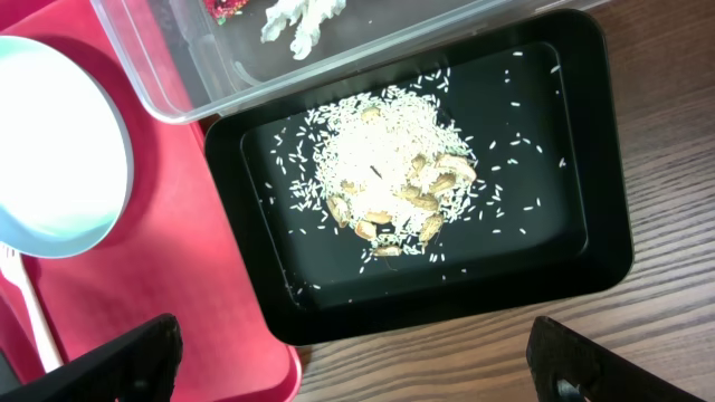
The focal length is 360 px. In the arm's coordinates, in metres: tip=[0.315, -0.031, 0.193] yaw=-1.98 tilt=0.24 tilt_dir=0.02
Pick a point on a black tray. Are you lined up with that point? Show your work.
Black tray: at (505, 269)
Going straight down, the gripper lands at: (380, 193)
Error right in the picture ~ 0.101 m
Error up in the picture ~ -0.060 m
Picture right, in the arm's axes = (cos(yaw), sin(yaw)) = (cos(-1.98), sin(-1.98)) = (-0.398, -0.917)
Picture up, in the arm's axes = (-sin(yaw), cos(yaw)) = (0.917, -0.398)
Move = error right * picture right + error up * picture up = 0.101 * (-0.398, -0.917) + (-0.060) * (0.917, -0.398) = (-0.095, -0.069) m
New position = tip + move = (0.315, -0.031) + (-0.095, -0.069) = (0.220, -0.100) m
Distance to move = sqrt((-0.095)**2 + (-0.069)**2) = 0.117 m
Lined up (within 0.02 m)? 0.117 >= 0.02, so no
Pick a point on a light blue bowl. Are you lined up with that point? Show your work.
Light blue bowl: at (65, 145)
Going straight down, the gripper lands at: (380, 193)
Error right in the picture ~ -0.274 m
Error up in the picture ~ 0.034 m
Picture right, in the arm's axes = (cos(yaw), sin(yaw)) = (cos(-1.98), sin(-1.98)) = (-0.398, -0.917)
Picture up, in the arm's axes = (-sin(yaw), cos(yaw)) = (0.917, -0.398)
Move = error right * picture right + error up * picture up = -0.274 * (-0.398, -0.917) + 0.034 * (0.917, -0.398) = (0.140, 0.238) m
New position = tip + move = (0.315, -0.031) + (0.140, 0.238) = (0.455, 0.207) m
Distance to move = sqrt(0.140**2 + 0.238**2) = 0.276 m
Lined up (within 0.02 m)? 0.276 >= 0.02, so no
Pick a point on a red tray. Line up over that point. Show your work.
Red tray: at (164, 266)
Going straight down, the gripper lands at: (380, 193)
Error right in the picture ~ -0.196 m
Error up in the picture ~ -0.075 m
Picture right, in the arm's axes = (cos(yaw), sin(yaw)) = (cos(-1.98), sin(-1.98)) = (-0.398, -0.917)
Picture up, in the arm's axes = (-sin(yaw), cos(yaw)) = (0.917, -0.398)
Move = error right * picture right + error up * picture up = -0.196 * (-0.398, -0.917) + (-0.075) * (0.917, -0.398) = (0.009, 0.210) m
New position = tip + move = (0.315, -0.031) + (0.009, 0.210) = (0.324, 0.179) m
Distance to move = sqrt(0.009**2 + 0.210**2) = 0.210 m
Lined up already (within 0.02 m)? 0.210 >= 0.02, so no
